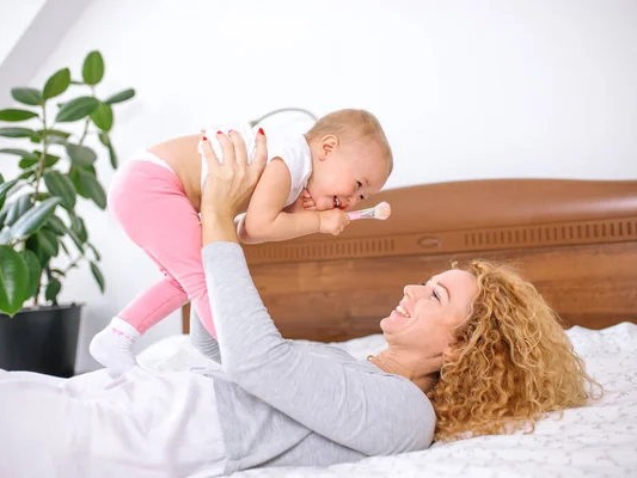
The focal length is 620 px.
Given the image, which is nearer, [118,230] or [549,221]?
[549,221]

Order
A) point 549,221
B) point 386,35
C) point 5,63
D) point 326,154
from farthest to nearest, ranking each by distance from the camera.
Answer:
1. point 5,63
2. point 386,35
3. point 549,221
4. point 326,154

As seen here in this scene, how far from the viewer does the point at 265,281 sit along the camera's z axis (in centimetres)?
245

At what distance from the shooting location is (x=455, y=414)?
3.69 feet

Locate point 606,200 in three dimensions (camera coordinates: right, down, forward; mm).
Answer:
(893, -120, 1908)

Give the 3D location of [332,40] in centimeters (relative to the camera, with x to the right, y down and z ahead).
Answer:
(6, -81, 253)

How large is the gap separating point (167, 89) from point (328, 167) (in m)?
1.79

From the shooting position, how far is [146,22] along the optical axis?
2959 millimetres

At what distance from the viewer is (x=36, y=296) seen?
2.46 meters

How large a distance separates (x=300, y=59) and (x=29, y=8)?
1.33 metres

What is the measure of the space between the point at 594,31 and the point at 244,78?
1.41 meters

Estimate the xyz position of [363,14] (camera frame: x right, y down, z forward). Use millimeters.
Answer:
(181, -891, 2462)

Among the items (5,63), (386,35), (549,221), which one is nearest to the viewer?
(549,221)

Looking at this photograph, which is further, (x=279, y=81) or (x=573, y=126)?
(x=279, y=81)

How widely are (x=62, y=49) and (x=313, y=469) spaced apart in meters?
2.84

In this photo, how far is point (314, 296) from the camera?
2.35 m

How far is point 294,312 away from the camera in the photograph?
2382mm

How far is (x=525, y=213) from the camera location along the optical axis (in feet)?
6.62

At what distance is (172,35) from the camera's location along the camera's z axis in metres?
2.89

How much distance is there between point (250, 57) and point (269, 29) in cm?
15

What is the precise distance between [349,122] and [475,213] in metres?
0.87

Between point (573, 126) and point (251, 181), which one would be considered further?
point (573, 126)

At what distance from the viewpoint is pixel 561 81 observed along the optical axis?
2.12 meters
